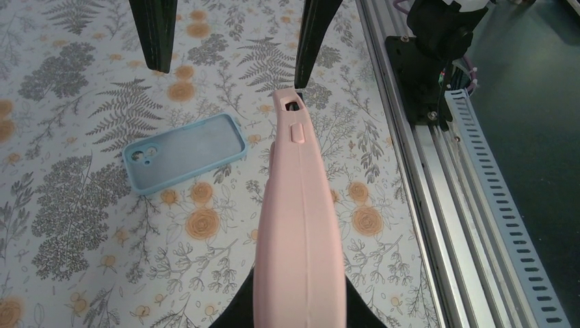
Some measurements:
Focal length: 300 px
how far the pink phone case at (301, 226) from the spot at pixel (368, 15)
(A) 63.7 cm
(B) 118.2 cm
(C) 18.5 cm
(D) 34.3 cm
(A) 63.7 cm
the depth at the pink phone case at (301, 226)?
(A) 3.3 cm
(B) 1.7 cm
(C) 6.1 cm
(C) 6.1 cm
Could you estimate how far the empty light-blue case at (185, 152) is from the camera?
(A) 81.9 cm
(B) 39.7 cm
(B) 39.7 cm
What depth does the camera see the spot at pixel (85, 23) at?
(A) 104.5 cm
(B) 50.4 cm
(B) 50.4 cm
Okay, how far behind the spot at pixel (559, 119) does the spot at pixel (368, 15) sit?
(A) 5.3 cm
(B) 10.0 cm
(B) 10.0 cm
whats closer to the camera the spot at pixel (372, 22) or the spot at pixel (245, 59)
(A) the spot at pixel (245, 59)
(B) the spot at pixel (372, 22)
(A) the spot at pixel (245, 59)
